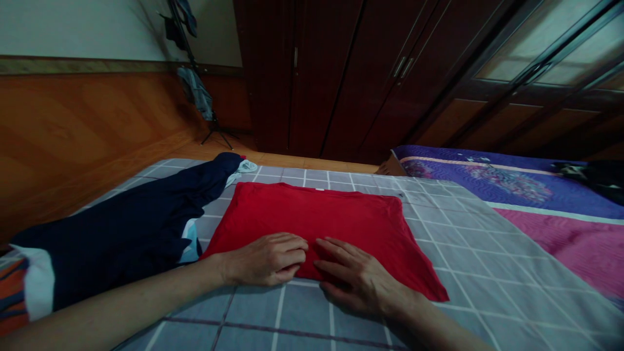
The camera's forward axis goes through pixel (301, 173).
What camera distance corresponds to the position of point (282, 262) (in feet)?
0.70

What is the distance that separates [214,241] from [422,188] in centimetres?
57.2

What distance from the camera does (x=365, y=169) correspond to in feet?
5.43

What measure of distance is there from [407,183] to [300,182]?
1.113 ft

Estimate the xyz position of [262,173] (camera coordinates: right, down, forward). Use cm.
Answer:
(-12.3, 0.2, 47.5)

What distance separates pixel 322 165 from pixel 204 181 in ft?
4.63

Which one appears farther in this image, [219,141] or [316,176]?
[219,141]

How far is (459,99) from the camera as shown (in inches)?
41.97

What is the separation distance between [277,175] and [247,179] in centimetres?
8.7

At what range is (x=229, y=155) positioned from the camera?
1.585 feet

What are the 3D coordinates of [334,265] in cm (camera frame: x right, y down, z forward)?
(5.0, 18.7, 23.2)

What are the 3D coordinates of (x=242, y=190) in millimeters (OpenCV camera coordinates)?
(-151, 58, 386)

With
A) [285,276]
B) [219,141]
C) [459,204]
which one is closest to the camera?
[285,276]

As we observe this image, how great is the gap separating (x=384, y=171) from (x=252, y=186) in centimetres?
107.0

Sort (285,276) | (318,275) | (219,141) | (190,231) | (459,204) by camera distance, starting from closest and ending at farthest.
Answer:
(285,276) < (318,275) < (190,231) < (459,204) < (219,141)

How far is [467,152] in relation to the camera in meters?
1.03

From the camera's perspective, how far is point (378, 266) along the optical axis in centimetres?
23.6

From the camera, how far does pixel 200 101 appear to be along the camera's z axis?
4.396ft

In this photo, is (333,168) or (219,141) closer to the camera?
(333,168)

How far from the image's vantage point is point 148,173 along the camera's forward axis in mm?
431

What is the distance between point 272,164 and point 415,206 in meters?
1.50

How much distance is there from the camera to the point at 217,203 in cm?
37.1
